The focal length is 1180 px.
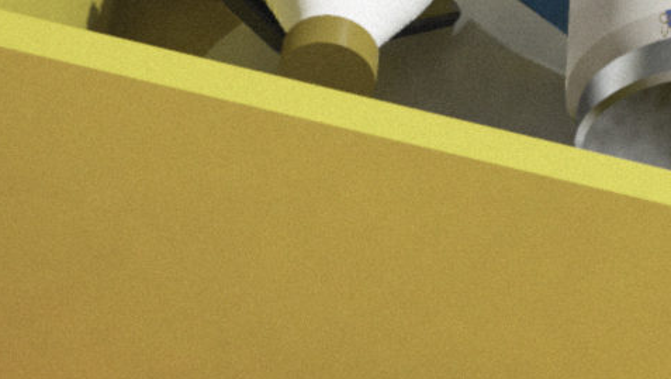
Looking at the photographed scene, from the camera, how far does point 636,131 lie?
341 mm

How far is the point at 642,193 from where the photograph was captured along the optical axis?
28.6 cm

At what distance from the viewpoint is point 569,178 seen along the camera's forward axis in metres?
0.284

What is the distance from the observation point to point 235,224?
11.86 inches

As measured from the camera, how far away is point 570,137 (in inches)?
18.81

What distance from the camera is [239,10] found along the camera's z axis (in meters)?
0.416

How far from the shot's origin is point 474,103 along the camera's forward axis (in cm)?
49.6

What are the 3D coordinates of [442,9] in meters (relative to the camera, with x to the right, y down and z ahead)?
(0.046, -0.078, 0.510)

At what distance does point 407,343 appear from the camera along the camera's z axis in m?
0.326

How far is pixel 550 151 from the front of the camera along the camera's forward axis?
29.0 centimetres
